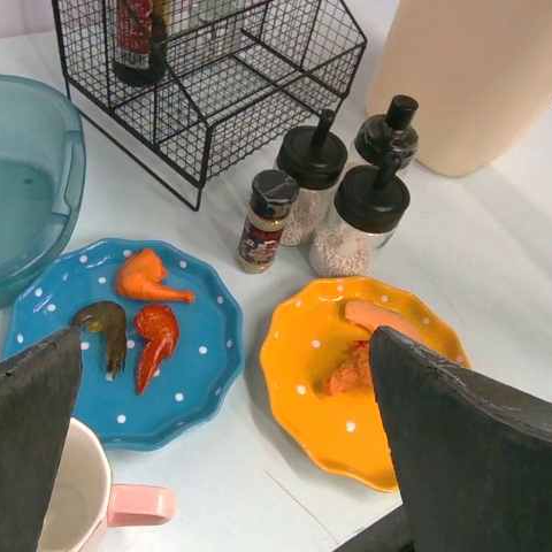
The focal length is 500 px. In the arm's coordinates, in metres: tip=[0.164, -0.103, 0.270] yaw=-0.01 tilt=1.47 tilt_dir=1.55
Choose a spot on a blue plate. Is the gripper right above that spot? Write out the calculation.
Blue plate: pixel (136, 422)
Spot straight below the gripper: (181, 502)
Gap right in the picture ≈ -0.039 m
Gap up in the picture ≈ 0.057 m
Picture right, in the arm's axes = (cos(yaw), sin(yaw)) = (cos(-0.01), sin(-0.01)) = (1.000, -0.010)
Picture up, in the arm's axes = (-sin(yaw), cos(yaw)) = (0.010, 1.000)
Move = gap right × picture right + gap up × picture up = -0.039 × (1.000, -0.010) + 0.057 × (0.010, 1.000) = (-0.038, 0.057) m
New position = tip + move = (0.164, -0.103) + (-0.038, 0.057) = (0.126, -0.046) m
Length of the move = √((-0.038)² + 0.057²) = 0.069 m
Lined up (within 0.02 m)? 0.069 ≥ 0.02, so no
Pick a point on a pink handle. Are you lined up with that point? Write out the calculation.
Pink handle: pixel (139, 505)
Spot straight below the gripper: (181, 502)
Gap right in the picture ≈ -0.027 m
Gap up in the picture ≈ -0.019 m
Picture right, in the arm's axes = (cos(yaw), sin(yaw)) = (cos(-0.01), sin(-0.01)) = (1.000, -0.010)
Picture up, in the arm's axes = (-sin(yaw), cos(yaw)) = (0.010, 1.000)
Move = gap right × picture right + gap up × picture up = -0.027 × (1.000, -0.010) + (-0.019) × (0.010, 1.000) = (-0.027, -0.019) m
New position = tip + move = (0.164, -0.103) + (-0.027, -0.019) = (0.137, -0.122) m
Length of the move = √((-0.027)² + (-0.019)²) = 0.033 m
Lined up (within 0.02 m)? 0.033 ≥ 0.02, so no
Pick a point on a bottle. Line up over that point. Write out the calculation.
Bottle: pixel (386, 135)
Spot straight below the gripper: (181, 502)
Gap right in the picture ≈ 0.172 m
Gap up in the picture ≈ 0.305 m
Picture right, in the arm's axes = (cos(yaw), sin(yaw)) = (cos(-0.01), sin(-0.01)) = (1.000, -0.010)
Picture up, in the arm's axes = (-sin(yaw), cos(yaw)) = (0.010, 1.000)
Move = gap right × picture right + gap up × picture up = 0.172 × (1.000, -0.010) + 0.305 × (0.010, 1.000) = (0.175, 0.303) m
New position = tip + move = (0.164, -0.103) + (0.175, 0.303) = (0.339, 0.200) m
Length of the move = √(0.175² + 0.303²) = 0.350 m
Already lined up (within 0.02 m)? 0.350 ≥ 0.02, so no
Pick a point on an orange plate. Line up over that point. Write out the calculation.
Orange plate: pixel (332, 424)
Spot straight below the gripper: (181, 502)
Gap right in the picture ≈ 0.122 m
Gap up in the picture ≈ 0.061 m
Picture right, in the arm's axes = (cos(yaw), sin(yaw)) = (cos(-0.01), sin(-0.01)) = (1.000, -0.010)
Picture up, in the arm's axes = (-sin(yaw), cos(yaw)) = (0.010, 1.000)
Move = gap right × picture right + gap up × picture up = 0.122 × (1.000, -0.010) + 0.061 × (0.010, 1.000) = (0.123, 0.060) m
New position = tip + move = (0.164, -0.103) + (0.123, 0.060) = (0.287, -0.043) m
Length of the move = √(0.123² + 0.060²) = 0.137 m
Already lined up (within 0.02 m)? 0.137 ≥ 0.02, so no
